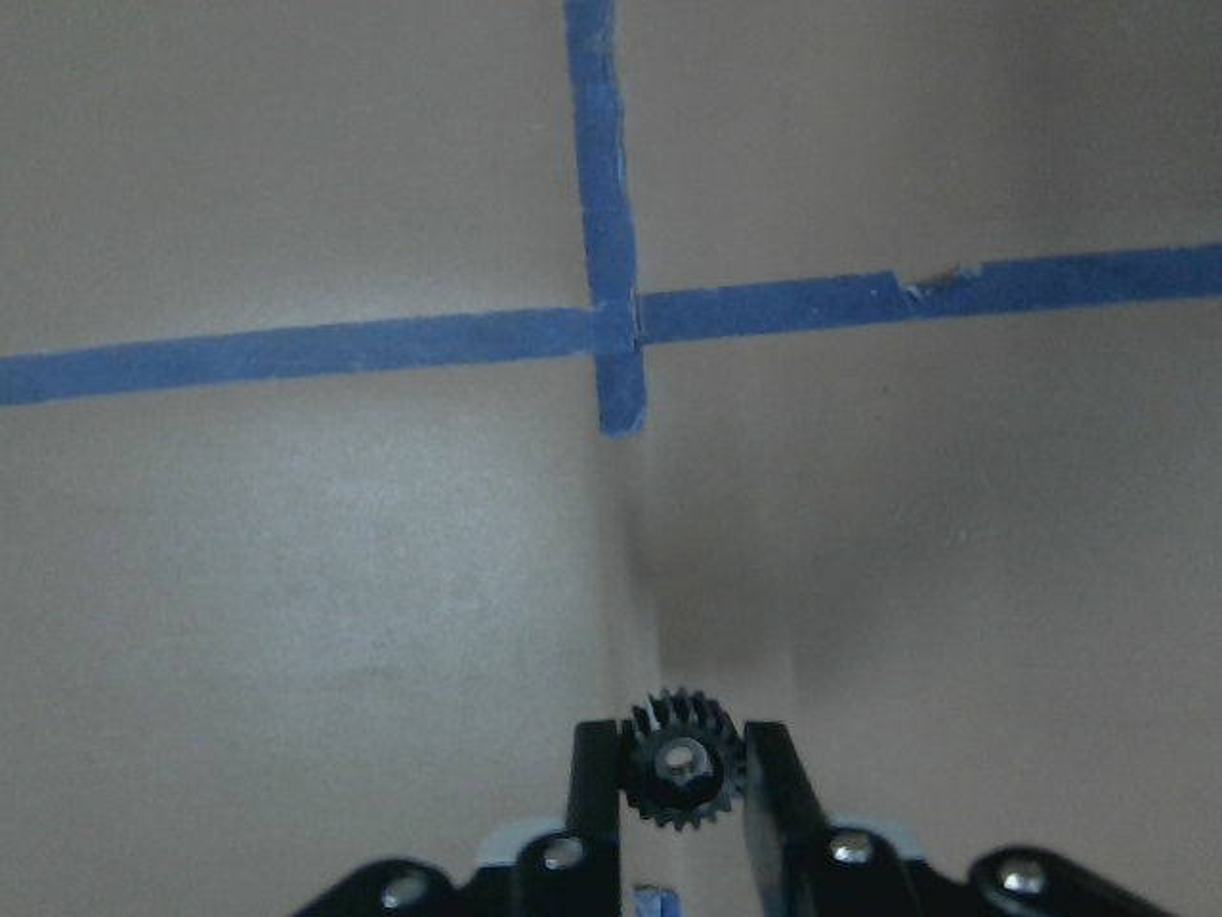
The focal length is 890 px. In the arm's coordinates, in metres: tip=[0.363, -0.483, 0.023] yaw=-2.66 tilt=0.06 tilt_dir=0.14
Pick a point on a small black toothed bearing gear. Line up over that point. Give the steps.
Small black toothed bearing gear: pixel (684, 753)
Spot straight below the gripper: (680, 778)
Gap right in the image ≈ 0.001 m
Gap up in the image ≈ 0.008 m
Image right, in the arm's axes = (cos(yaw), sin(yaw)) = (cos(-2.66), sin(-2.66)) = (-0.886, -0.463)
Image up, in the arm's axes = (-sin(yaw), cos(yaw)) = (0.463, -0.886)
Move = gap right × image right + gap up × image up = 0.001 × (-0.886, -0.463) + 0.008 × (0.463, -0.886) = (0.003, -0.008) m
Goal = tip + move = (0.363, -0.483) + (0.003, -0.008) = (0.366, -0.491) m
Distance to move = √(0.003² + (-0.008)²) = 0.009 m
Lined up before moving (within 0.02 m)? 0.009 < 0.02, so yes
